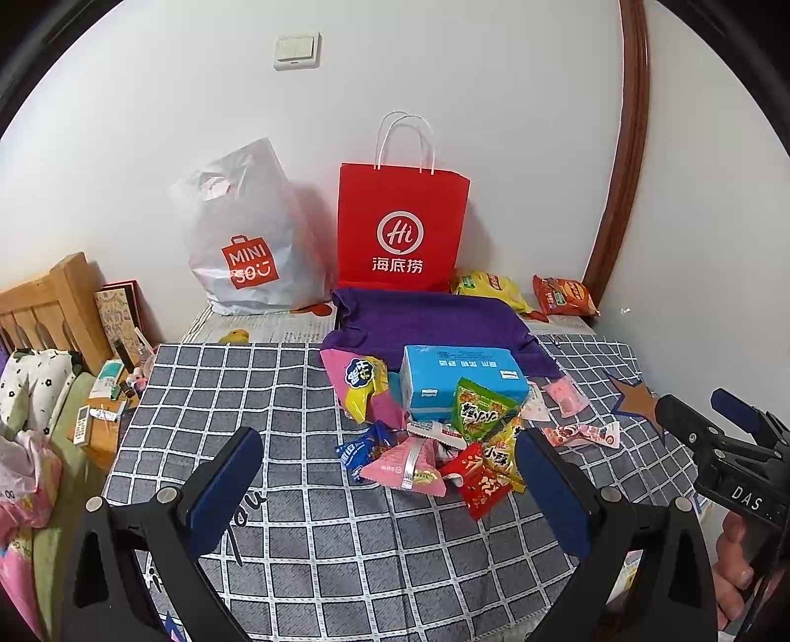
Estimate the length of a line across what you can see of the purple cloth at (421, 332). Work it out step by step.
Actual size ≈ 33.9 cm
Opposite edges: (338, 327), (536, 339)
Size in the image = sqrt((536 - 338)^2 + (339 - 327)^2) = 198 px
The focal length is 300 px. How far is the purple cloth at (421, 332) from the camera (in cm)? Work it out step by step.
Depth = focal length * actual size / size in the image = 300 * 33.9 / 198 = 51.4 cm
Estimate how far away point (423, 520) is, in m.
0.254
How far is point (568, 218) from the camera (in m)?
0.626
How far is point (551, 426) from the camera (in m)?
0.367
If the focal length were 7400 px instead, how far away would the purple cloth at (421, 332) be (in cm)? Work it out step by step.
Depth = focal length * actual size / size in the image = 7400 * 33.9 / 198 = 1267.0 cm
